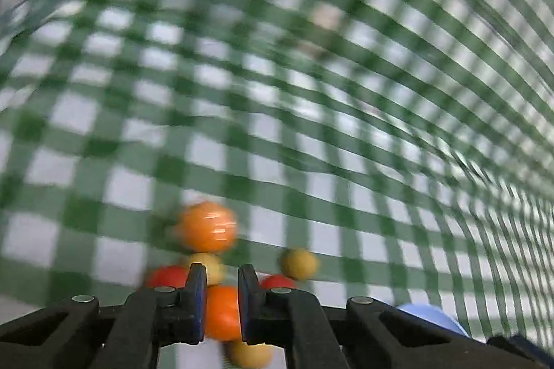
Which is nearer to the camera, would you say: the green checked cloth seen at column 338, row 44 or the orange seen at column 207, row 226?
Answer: orange
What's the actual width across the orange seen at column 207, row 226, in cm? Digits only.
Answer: 4.1
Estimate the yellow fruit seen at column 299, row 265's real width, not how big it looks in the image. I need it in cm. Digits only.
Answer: 3.0
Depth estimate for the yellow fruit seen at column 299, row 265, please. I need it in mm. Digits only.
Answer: 298
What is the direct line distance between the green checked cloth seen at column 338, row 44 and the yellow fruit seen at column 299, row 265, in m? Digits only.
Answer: 0.323
